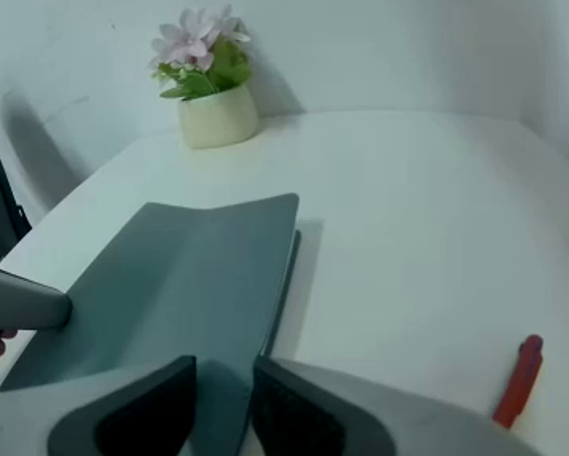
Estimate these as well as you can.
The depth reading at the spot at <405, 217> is 19.4 cm.
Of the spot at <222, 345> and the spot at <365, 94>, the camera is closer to the spot at <222, 345>.
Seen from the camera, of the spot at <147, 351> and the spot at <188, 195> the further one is the spot at <188, 195>.
